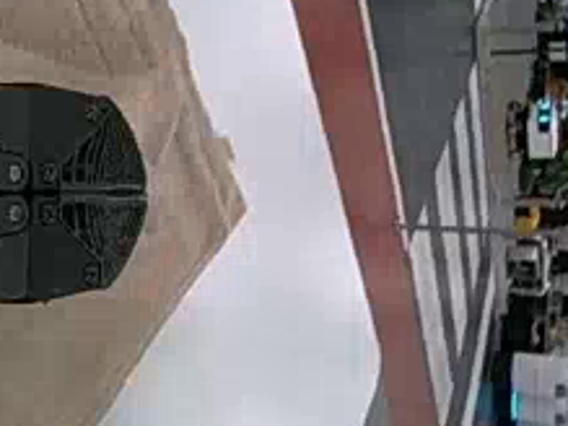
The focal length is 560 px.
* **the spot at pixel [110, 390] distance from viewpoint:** 35.1 centimetres.
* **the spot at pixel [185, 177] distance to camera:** 39.8 centimetres.
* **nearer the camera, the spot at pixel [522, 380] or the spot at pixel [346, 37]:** The spot at pixel [346, 37].
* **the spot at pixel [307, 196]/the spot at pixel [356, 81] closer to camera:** The spot at pixel [307, 196].
